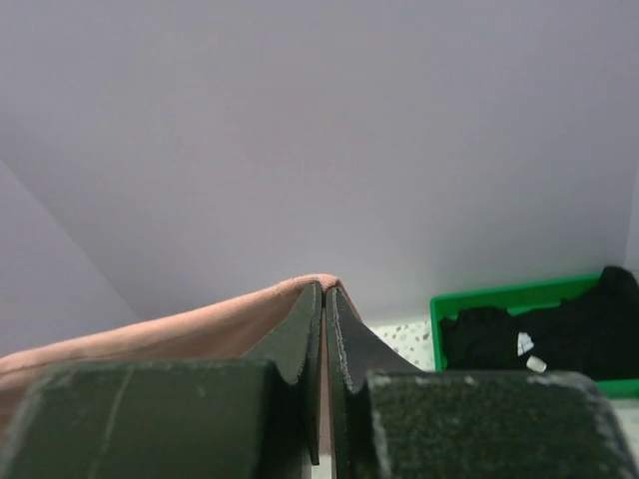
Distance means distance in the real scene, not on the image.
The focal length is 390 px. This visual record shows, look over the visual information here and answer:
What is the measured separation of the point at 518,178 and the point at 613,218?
198 millimetres

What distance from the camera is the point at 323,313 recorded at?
118mm

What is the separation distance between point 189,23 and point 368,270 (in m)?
0.57

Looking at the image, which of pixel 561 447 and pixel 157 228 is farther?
pixel 157 228

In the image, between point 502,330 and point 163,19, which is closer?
point 163,19

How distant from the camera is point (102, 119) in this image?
2.432 feet

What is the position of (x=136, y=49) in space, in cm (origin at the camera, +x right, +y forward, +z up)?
(-32.1, 65.2, 33.0)

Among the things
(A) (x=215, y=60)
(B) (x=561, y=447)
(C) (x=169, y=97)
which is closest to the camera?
(B) (x=561, y=447)

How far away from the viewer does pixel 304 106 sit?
667 mm

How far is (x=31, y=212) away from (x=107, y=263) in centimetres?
20.0

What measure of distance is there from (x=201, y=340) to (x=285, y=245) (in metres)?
0.70

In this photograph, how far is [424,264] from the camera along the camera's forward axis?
0.84m

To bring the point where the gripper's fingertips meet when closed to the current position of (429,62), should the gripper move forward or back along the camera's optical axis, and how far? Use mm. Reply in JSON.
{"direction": "forward", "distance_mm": 447}

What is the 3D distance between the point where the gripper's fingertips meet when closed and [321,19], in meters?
0.56

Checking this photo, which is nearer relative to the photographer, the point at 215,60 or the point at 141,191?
the point at 215,60

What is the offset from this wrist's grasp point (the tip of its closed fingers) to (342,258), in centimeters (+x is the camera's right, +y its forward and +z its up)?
(3.5, 71.5, -1.1)

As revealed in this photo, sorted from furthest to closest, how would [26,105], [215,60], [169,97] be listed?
[26,105] → [169,97] → [215,60]

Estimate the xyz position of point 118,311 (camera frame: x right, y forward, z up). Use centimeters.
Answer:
(-57.2, 106.7, -18.1)

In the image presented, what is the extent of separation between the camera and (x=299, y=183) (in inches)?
30.05

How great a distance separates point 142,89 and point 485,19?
574 millimetres

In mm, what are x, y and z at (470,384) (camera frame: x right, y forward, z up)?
(12, 33, -12)

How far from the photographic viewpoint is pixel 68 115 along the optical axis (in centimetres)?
74.8

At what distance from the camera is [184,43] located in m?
0.63

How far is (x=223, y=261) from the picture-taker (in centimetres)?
92.5

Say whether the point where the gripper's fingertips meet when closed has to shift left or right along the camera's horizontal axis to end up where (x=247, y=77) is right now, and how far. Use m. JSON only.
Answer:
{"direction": "left", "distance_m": 0.133}

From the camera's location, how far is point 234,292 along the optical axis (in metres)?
0.98

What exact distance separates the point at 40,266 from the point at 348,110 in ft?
2.56
